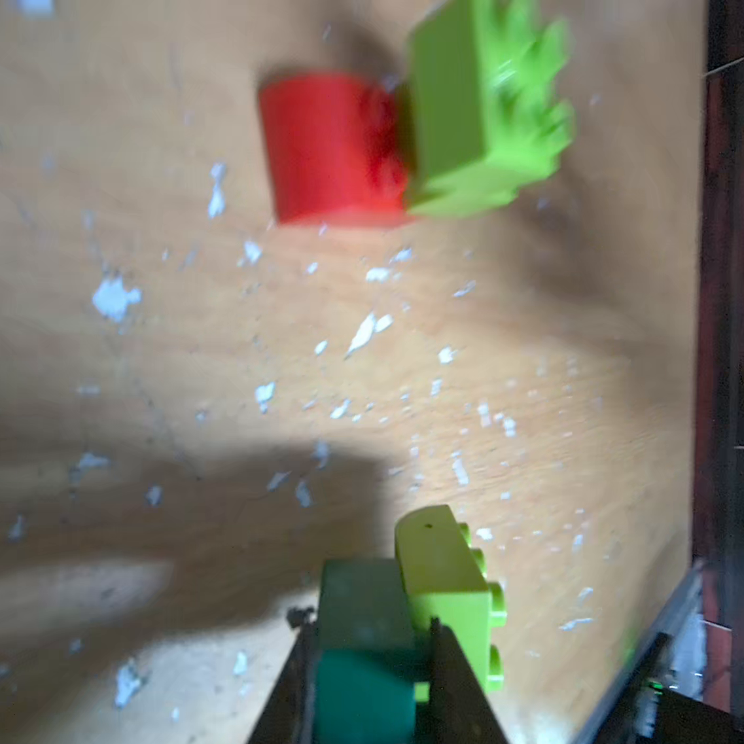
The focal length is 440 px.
How would the gripper need to translate, in its own coordinates, for its tips to touch the lime green brick at (x=489, y=124)? Use cm. Number only. Use signs: + is left and down and forward.
(-2.6, -9.4, 4.5)

Quick one: is the red plastic brick at (x=328, y=116) leftward of the tool tip?
yes

How far to go forward till I'm level with the red plastic brick at (x=328, y=116)? Use cm. Number only.
7.0

